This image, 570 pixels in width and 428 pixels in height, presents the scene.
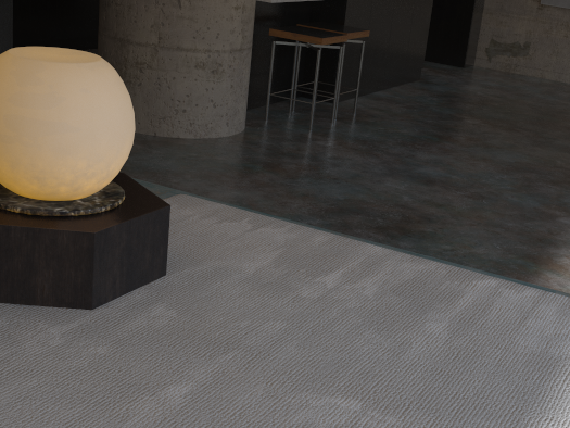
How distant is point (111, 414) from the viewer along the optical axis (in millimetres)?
2200

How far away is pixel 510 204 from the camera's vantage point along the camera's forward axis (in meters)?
5.99

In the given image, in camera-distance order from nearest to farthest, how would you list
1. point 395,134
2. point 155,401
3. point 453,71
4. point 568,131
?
point 155,401
point 395,134
point 568,131
point 453,71

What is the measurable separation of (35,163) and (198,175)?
317 cm

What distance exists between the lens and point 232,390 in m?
2.36

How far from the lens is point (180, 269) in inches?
122

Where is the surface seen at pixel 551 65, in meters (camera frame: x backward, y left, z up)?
(-11.53, -3.21, 1.79)

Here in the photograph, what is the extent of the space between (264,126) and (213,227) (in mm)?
3885

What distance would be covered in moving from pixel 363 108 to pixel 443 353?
5961mm

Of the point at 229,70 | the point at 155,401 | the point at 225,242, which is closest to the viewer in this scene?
the point at 155,401

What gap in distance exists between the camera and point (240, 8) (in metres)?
6.67

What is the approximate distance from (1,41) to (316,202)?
188cm

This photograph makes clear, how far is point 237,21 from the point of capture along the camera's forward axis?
6677 mm

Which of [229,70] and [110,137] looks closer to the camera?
[110,137]

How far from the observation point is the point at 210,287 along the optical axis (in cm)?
298

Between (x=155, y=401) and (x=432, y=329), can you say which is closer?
(x=155, y=401)

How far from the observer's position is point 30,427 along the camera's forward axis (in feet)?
6.96

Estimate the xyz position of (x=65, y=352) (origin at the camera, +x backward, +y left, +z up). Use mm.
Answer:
(-2475, 555, -353)

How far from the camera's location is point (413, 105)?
887 cm

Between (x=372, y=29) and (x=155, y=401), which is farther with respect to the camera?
(x=372, y=29)

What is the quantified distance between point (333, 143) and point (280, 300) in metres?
4.22

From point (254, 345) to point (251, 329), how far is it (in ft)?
0.35

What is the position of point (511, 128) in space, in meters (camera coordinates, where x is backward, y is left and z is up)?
(-8.36, -1.99, 0.75)
